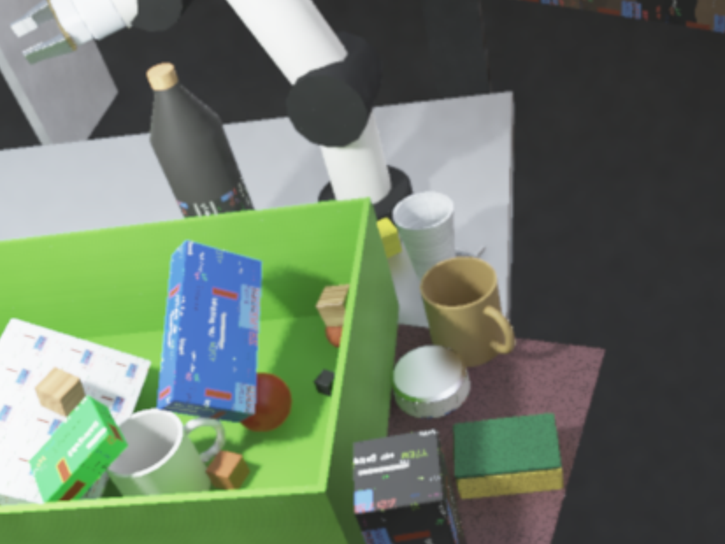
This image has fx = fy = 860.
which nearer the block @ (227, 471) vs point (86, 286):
the block @ (227, 471)
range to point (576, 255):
233.4 centimetres
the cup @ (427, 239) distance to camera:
104.8 centimetres
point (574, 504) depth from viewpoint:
174.5 centimetres
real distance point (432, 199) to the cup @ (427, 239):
6.8 centimetres
